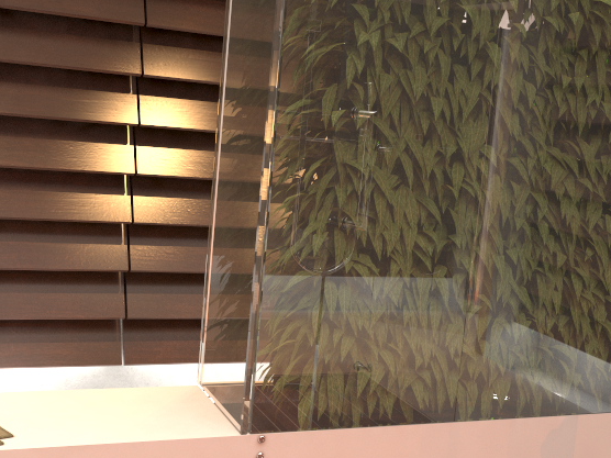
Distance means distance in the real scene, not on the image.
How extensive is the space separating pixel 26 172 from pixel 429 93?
2.17 m

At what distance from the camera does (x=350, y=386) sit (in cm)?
209

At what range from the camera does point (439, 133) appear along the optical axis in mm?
2068

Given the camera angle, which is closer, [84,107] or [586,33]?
[586,33]

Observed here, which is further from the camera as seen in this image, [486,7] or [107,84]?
[107,84]

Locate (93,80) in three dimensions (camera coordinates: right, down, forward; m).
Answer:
(-0.80, -0.56, 3.80)

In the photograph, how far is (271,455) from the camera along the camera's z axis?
6.72 ft

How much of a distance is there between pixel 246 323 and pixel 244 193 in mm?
269

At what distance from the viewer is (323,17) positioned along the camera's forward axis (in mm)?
1939

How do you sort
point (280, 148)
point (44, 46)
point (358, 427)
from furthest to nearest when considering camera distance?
1. point (44, 46)
2. point (358, 427)
3. point (280, 148)

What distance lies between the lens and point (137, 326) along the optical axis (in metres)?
4.00

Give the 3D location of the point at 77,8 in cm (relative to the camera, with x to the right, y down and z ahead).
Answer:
(-83, -81, 368)

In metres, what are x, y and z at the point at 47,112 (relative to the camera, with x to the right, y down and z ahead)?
(-0.94, -0.43, 3.69)

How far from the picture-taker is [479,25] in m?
2.06

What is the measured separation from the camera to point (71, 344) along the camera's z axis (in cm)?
389

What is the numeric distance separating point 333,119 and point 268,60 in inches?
6.9

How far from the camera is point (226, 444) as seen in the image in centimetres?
201

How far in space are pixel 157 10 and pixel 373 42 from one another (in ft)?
6.54

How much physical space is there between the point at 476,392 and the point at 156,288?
6.70 ft

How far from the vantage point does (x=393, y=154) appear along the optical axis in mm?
2039

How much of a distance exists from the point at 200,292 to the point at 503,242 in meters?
2.08

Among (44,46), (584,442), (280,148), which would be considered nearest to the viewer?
(280,148)

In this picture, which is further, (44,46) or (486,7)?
(44,46)
